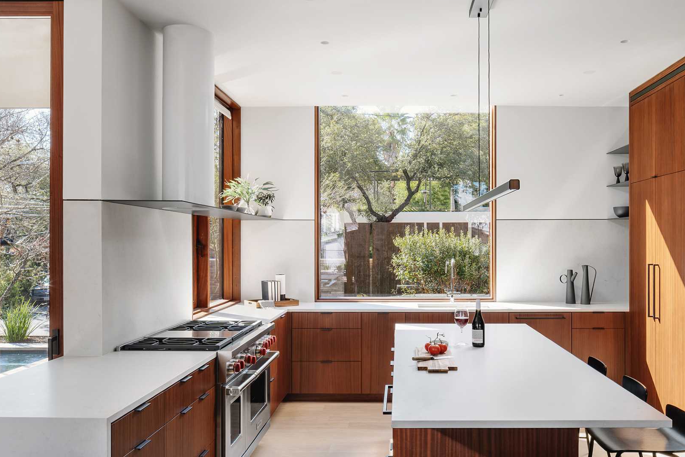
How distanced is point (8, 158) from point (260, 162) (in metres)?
2.80

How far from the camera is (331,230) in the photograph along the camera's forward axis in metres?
5.39

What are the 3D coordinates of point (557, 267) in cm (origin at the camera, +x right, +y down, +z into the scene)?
(223, 40, 516)

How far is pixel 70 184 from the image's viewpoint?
273 centimetres

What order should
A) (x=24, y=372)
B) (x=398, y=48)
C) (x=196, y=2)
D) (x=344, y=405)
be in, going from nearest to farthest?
(x=24, y=372), (x=196, y=2), (x=398, y=48), (x=344, y=405)

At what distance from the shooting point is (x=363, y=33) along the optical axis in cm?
337

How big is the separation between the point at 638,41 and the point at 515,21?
39.7 inches

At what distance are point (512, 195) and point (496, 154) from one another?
0.46 meters

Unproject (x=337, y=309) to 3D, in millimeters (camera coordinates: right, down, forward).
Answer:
(-43, 761, 4703)

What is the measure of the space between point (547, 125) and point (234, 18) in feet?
11.4

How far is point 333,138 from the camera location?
17.7 ft

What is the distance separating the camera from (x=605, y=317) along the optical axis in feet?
14.9

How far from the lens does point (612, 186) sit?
506cm

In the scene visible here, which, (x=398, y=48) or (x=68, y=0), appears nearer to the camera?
(x=68, y=0)

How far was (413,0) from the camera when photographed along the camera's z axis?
9.52 feet

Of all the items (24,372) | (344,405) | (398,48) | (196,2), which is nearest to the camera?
(24,372)

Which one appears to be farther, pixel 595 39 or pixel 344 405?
pixel 344 405

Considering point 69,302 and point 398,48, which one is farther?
point 398,48

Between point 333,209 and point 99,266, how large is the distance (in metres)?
2.96

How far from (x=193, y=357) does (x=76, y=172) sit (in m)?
1.17

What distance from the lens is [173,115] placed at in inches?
126

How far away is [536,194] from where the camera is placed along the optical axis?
521 cm

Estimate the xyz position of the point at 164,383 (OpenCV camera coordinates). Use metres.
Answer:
(-0.77, 0.67, 2.19)
